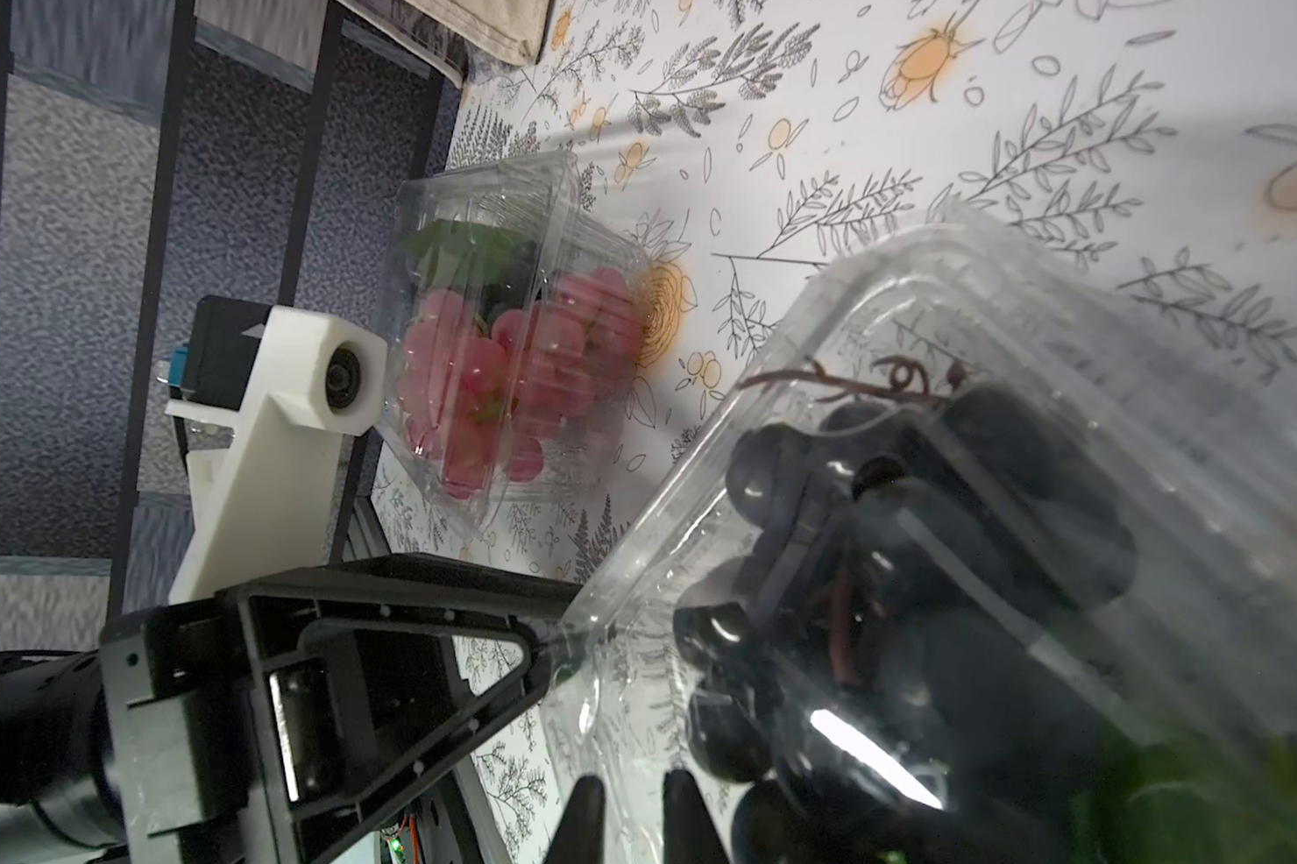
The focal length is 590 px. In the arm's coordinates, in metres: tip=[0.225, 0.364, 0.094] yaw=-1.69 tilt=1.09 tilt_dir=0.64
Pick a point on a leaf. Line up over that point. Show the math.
Leaf: pixel (1275, 131)
Spot straight below the gripper: (733, 784)
Offset right in the image ≈ 0.082 m
Offset up in the image ≈ 0.106 m
Image right, in the arm's axes = (cos(yaw), sin(yaw)) = (cos(-1.69), sin(-1.69)) = (-0.119, -0.993)
Image up, in the arm's axes = (-sin(yaw), cos(yaw)) = (0.993, -0.119)
Move = offset right × image right + offset up × image up = 0.082 × (-0.119, -0.993) + 0.106 × (0.993, -0.119) = (0.095, -0.094) m
Target = tip + move = (0.225, 0.364) + (0.095, -0.094) = (0.320, 0.270) m
Length of the move = √(0.095² + (-0.094)²) = 0.134 m
Lined up to begin with (within 0.02 m)? 0.134 ≥ 0.02, so no
